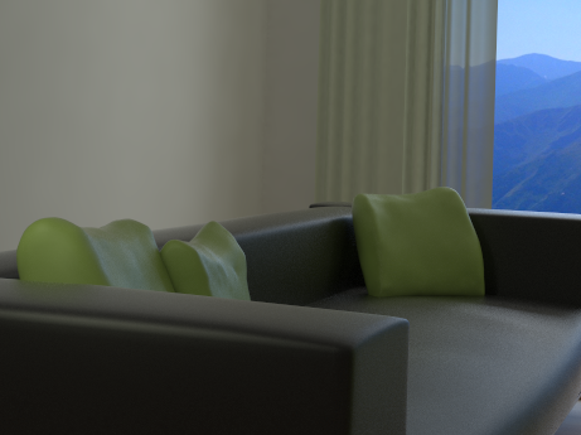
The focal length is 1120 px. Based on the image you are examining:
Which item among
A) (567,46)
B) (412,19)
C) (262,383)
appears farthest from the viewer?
(567,46)

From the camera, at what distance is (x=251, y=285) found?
289cm

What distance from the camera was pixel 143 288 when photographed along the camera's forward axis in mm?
2058

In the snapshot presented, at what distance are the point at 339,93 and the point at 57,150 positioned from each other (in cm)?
198

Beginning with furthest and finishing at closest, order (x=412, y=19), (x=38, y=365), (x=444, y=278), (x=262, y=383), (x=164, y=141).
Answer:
(x=412, y=19) > (x=164, y=141) > (x=444, y=278) > (x=38, y=365) > (x=262, y=383)

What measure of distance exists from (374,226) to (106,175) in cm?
191

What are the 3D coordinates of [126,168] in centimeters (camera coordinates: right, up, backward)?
(-74, 23, -515)

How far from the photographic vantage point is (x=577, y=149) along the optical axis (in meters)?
11.7

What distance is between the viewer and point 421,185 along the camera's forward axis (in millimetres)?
6007

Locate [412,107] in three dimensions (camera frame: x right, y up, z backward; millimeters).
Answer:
(662, 594, -6013)

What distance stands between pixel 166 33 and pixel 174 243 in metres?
3.33

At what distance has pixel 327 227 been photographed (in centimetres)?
337

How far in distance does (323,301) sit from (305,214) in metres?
0.27

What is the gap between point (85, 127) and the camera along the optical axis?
15.8ft

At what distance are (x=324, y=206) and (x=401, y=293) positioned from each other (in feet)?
1.81

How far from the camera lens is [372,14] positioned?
6.05 m

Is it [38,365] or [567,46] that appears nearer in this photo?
[38,365]

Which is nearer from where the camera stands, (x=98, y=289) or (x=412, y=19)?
(x=98, y=289)

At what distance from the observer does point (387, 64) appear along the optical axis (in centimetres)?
602

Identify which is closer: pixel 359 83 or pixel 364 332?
pixel 364 332

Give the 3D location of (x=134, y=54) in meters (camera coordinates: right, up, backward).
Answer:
(-0.71, 0.74, -5.15)

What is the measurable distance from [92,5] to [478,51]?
2.09 metres

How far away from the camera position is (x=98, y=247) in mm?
1915
